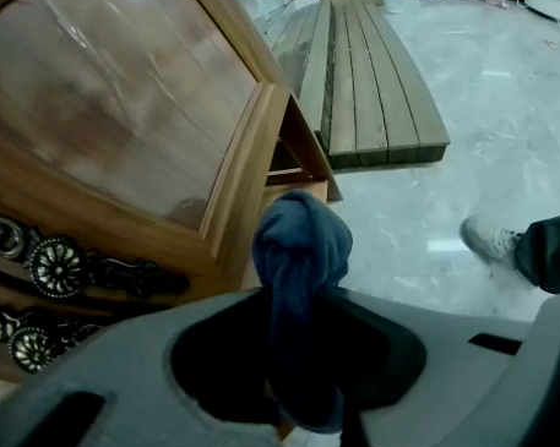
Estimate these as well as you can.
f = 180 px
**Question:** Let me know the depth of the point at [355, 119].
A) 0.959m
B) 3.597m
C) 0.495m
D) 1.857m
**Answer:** C)

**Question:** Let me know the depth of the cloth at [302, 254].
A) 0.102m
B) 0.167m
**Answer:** A)

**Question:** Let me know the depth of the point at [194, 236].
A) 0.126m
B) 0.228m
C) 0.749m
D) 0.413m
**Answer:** A)

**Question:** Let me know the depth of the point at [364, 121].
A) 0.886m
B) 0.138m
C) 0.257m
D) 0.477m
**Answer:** D)

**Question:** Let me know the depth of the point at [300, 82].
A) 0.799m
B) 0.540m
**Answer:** B)

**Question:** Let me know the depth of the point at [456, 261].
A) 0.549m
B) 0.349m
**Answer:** B)

